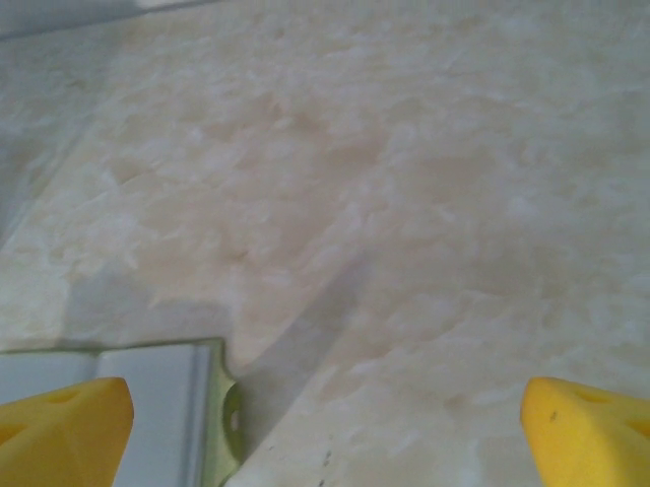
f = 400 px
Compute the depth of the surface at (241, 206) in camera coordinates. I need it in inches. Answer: 12.1
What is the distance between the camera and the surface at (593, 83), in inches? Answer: 12.2
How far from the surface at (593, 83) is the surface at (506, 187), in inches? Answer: 4.9
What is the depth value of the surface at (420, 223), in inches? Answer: 10.8
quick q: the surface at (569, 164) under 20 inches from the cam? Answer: Yes
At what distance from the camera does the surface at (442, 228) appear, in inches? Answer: 10.6
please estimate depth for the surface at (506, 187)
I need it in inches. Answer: 10.9
